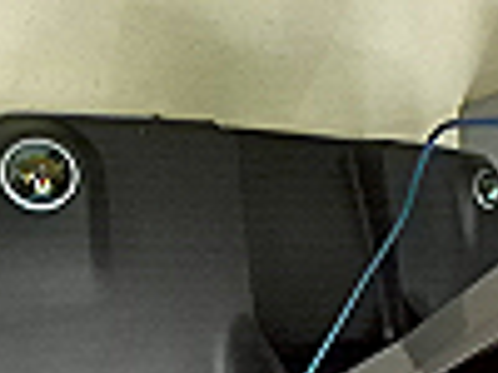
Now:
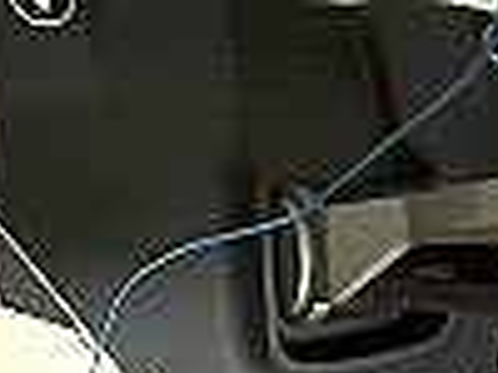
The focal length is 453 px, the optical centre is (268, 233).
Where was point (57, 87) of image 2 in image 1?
[51, 277]
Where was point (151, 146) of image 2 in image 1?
[157, 339]
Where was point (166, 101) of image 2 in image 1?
[174, 284]
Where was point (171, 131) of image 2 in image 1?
[179, 319]
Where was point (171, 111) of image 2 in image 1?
[179, 296]
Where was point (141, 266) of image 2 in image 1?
out of view
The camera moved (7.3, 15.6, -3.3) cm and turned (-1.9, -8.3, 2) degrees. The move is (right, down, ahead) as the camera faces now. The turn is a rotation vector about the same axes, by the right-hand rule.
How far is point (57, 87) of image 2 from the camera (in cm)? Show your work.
Match in image 1: (51, 277)
Lens distortion: small
Without the rotation = (51, 277) rotated by (1.9, 8.3, -2) degrees = (129, 266)
Shift in y = 266 - 87 = 179 px
Pixels from centre = 266 - 233 = 33 px
Depth = (focal length × move down - pixels from centre × move ahead) / shift = (453 × 15.6 - 33 × (-3.3)) / 179 = (7066.8 - (-108.9)) / 179 = 7175.7 / 179 = 40.1 cm
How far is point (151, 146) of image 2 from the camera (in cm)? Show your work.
Match in image 1: (157, 339)
Lens distortion: small
Without the rotation = (157, 339) rotated by (1.9, 8.3, -2) degrees = (229, 324)
Shift in y = 324 - 146 = 178 px
Pixels from centre = 324 - 233 = 91 px
Depth = (focal length × move down - pixels from centre × move ahead) / shift = (453 × 15.6 - 91 × (-3.3)) / 178 = (7066.8 - (-300.3)) / 178 = 7367.1 / 178 = 41.4 cm
